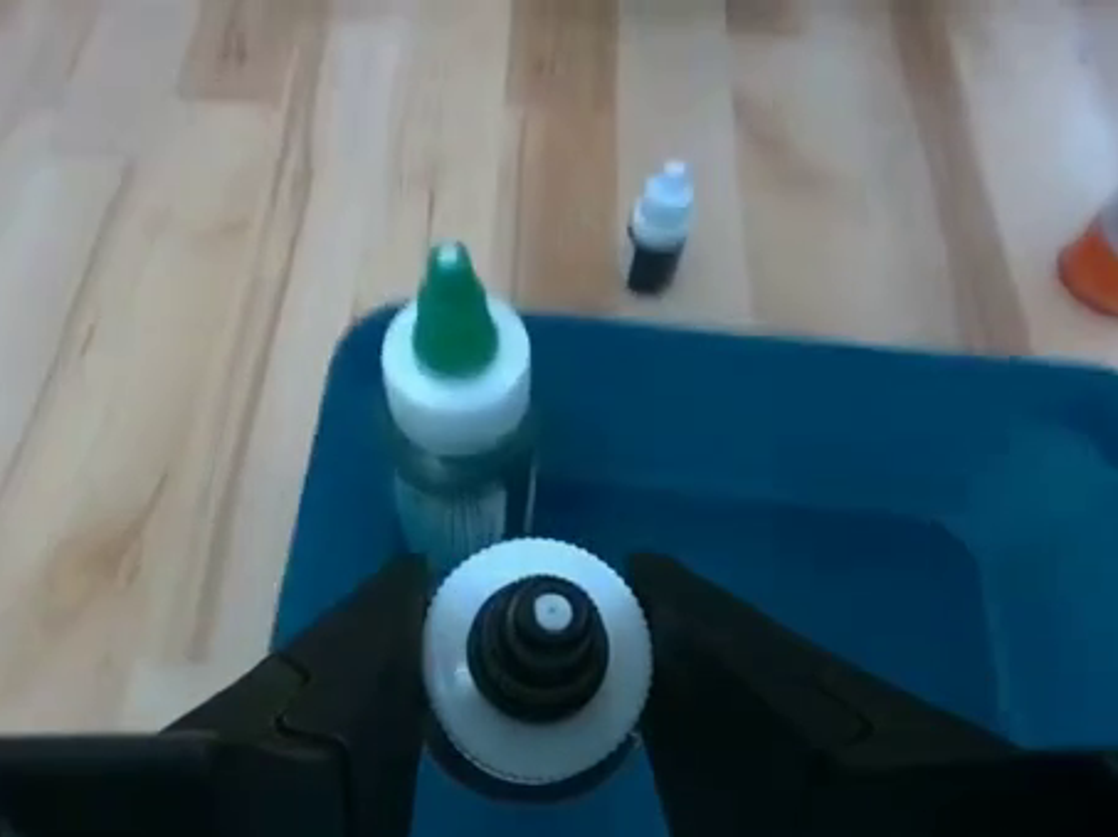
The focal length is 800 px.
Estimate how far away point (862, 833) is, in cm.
5.2
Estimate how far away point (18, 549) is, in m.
0.23
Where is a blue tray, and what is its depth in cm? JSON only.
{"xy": [852, 534], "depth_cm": 22.8}
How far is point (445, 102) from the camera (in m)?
0.31
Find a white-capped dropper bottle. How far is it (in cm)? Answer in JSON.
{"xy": [536, 665], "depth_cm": 8.5}
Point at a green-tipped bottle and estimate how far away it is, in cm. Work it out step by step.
Location: (457, 393)
Opposite edges: (391, 408), (530, 404)
Size in pixels = sqrt((530 - 391)^2 + (408 - 404)^2) = 139 px
Actual size ≈ 2.6 cm
Depth = focal length * actual size / size in pixels = 800 * 2.6 / 139 = 15.0 cm
